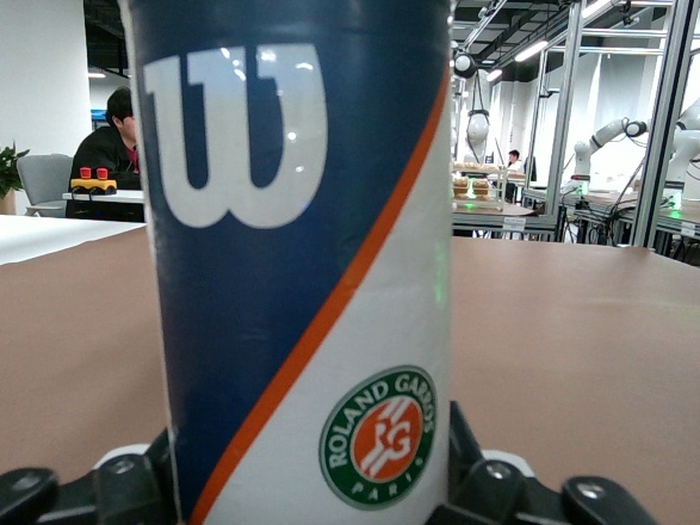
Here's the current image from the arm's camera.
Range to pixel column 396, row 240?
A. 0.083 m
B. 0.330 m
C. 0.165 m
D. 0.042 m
A. 0.083 m

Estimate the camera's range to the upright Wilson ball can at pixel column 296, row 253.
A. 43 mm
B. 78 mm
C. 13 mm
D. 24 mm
B. 78 mm

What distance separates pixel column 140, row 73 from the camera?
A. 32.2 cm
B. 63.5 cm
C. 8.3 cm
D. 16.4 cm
C. 8.3 cm

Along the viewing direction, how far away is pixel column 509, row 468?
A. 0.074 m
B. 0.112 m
B. 0.112 m

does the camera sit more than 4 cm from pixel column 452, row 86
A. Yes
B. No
A. Yes

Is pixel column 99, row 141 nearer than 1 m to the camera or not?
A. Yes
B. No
B. No

